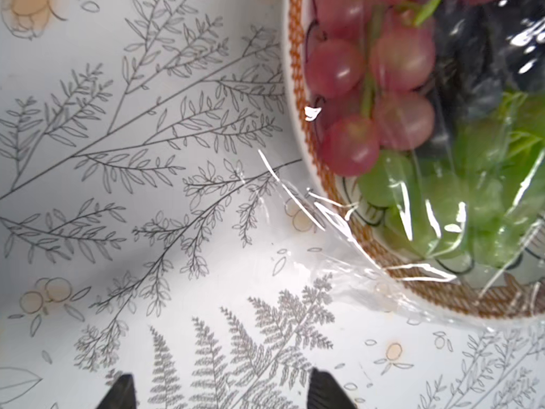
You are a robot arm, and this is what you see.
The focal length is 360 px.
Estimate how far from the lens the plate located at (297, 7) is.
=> Approximately 11.5 cm.
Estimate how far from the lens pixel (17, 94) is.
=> Approximately 11.6 cm.
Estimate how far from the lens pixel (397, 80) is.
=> Approximately 11.4 cm.
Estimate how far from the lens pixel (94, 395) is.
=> Approximately 14.0 cm.
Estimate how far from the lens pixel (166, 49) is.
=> Approximately 13.3 cm.
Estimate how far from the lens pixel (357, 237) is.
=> Approximately 12.8 cm.
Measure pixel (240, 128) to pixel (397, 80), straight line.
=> Just about 6.1 cm.
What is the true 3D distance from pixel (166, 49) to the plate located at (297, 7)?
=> ~5.3 cm
